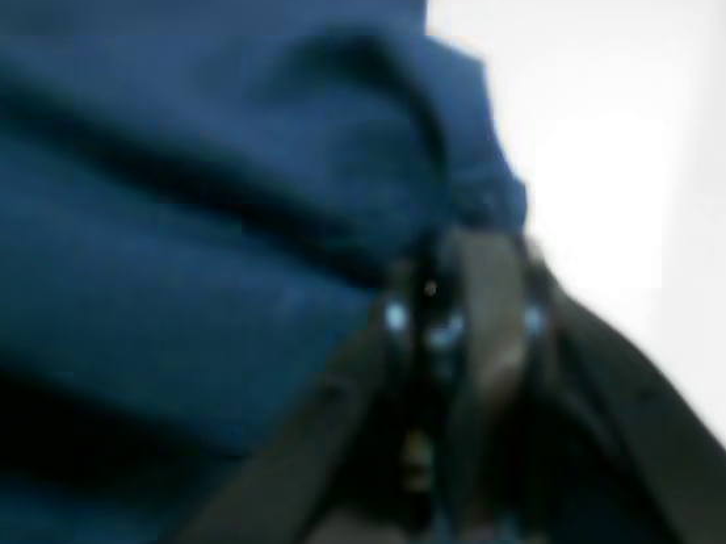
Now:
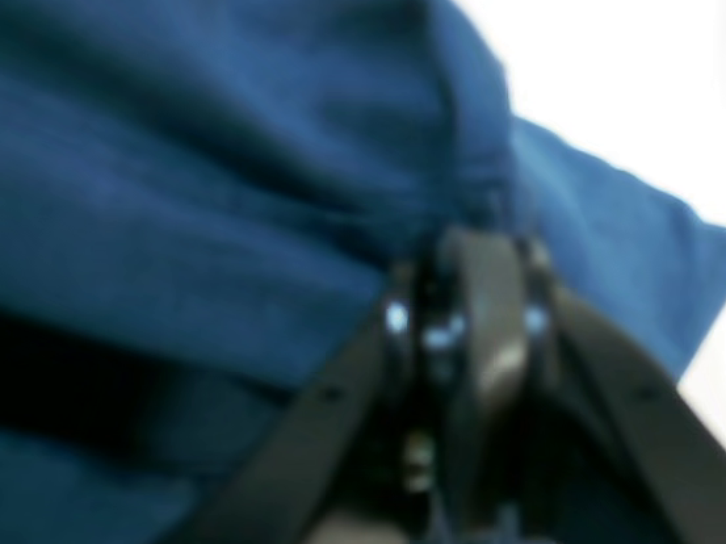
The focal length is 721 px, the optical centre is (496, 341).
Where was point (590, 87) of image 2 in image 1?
hidden
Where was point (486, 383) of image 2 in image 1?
moved
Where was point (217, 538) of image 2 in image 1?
on the gripper
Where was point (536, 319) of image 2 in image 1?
on the gripper
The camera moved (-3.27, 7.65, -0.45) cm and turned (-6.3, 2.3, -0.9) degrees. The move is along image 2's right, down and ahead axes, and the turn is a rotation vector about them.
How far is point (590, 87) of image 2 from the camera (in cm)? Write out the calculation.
Same point in image 1: hidden, so can't triangulate
Depth ≈ 19.7 cm
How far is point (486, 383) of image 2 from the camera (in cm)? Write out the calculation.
Same point in image 1: it moved, so can't triangulate
Depth ≈ 9.2 cm
